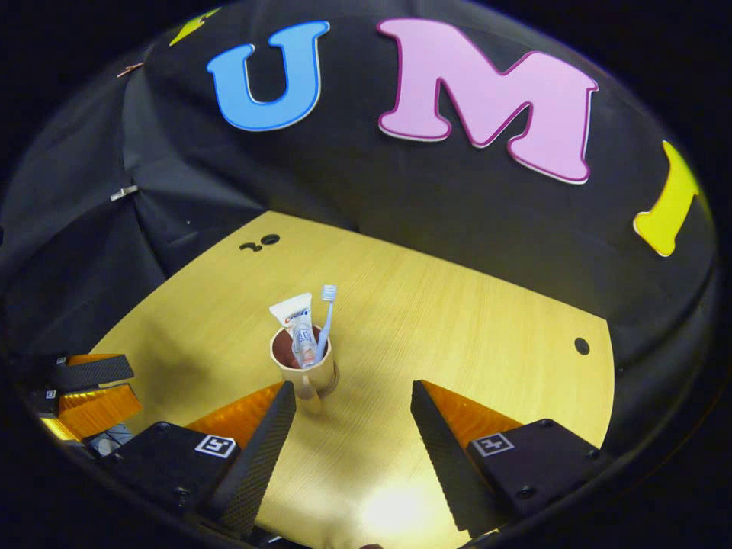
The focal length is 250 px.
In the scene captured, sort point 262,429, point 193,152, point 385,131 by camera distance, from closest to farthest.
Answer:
point 262,429
point 385,131
point 193,152

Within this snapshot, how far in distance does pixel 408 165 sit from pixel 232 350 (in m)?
0.492

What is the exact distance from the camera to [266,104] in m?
0.343

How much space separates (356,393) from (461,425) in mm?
278

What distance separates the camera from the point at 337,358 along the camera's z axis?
1.226 ft

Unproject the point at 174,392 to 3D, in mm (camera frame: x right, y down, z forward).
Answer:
(-331, 233, 281)

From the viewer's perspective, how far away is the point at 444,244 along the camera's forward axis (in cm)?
53.0

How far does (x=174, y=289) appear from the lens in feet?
1.565

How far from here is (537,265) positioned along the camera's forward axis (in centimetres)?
44.6

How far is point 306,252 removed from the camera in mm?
586

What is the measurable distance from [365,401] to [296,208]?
0.582m

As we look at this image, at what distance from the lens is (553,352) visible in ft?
1.211

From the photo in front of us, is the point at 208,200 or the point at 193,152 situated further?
the point at 208,200

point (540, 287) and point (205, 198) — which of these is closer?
point (540, 287)

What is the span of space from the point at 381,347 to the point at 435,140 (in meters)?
0.402

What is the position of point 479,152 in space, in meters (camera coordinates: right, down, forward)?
(0.185, -0.223, 0.317)

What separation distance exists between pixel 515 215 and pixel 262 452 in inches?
19.50

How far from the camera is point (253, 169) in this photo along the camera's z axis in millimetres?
546

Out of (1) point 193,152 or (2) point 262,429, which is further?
(1) point 193,152

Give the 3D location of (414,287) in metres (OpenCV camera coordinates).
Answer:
(0.102, 0.030, 0.507)

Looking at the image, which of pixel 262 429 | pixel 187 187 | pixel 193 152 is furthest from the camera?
pixel 187 187

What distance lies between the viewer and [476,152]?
0.319m

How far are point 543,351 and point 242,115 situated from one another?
83.9 cm
